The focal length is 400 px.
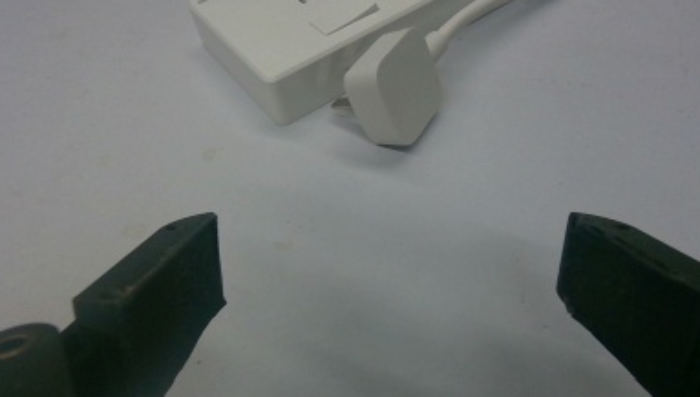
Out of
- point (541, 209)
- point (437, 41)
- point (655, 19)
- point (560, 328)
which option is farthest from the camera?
point (655, 19)

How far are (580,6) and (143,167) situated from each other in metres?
0.233

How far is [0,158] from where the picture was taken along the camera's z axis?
0.592 feet

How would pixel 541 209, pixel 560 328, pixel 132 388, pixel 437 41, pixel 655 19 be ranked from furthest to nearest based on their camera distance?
pixel 655 19
pixel 437 41
pixel 541 209
pixel 560 328
pixel 132 388

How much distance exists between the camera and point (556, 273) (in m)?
0.126

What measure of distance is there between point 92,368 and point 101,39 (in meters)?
0.235

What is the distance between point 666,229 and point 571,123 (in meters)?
0.054

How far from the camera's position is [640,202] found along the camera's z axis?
0.139m

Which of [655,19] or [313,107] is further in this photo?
[655,19]

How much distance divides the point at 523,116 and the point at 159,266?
0.500 feet

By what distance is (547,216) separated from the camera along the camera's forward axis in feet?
0.455

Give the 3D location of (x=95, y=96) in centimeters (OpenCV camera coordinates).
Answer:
(-12.9, -5.2, 20.2)

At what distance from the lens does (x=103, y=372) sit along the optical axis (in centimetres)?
6.2

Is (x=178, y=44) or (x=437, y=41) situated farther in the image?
(x=178, y=44)

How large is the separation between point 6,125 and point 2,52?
0.242 feet

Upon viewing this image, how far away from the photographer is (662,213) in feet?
0.445

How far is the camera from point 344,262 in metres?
0.135

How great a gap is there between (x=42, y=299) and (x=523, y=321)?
0.524ft

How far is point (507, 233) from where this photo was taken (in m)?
0.136

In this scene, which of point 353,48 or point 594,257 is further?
point 353,48

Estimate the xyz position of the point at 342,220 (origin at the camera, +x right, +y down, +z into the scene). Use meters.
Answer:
(-0.003, 0.008, 0.145)

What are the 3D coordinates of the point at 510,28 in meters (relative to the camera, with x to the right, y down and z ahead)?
(0.083, -0.088, 0.205)

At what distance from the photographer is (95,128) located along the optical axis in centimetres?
18.7
